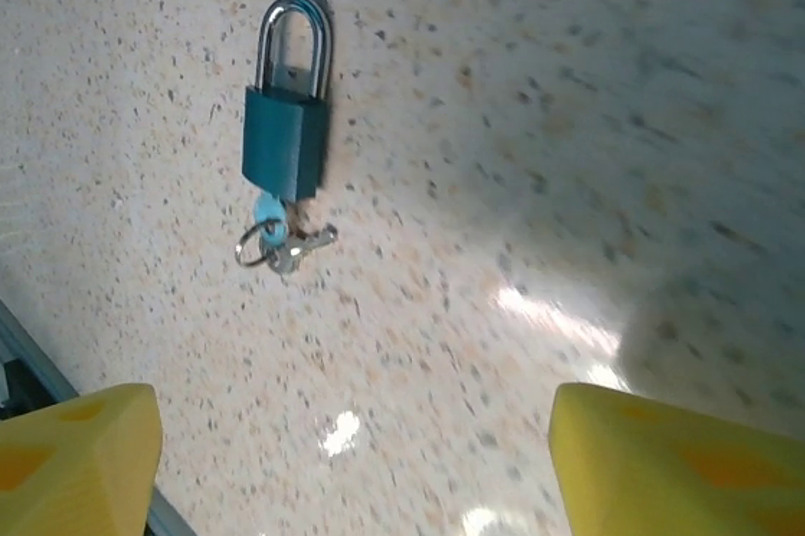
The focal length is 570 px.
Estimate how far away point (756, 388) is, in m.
0.08
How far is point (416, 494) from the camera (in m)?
0.14
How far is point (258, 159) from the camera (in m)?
0.14
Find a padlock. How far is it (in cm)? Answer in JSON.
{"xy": [284, 139], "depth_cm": 13.5}
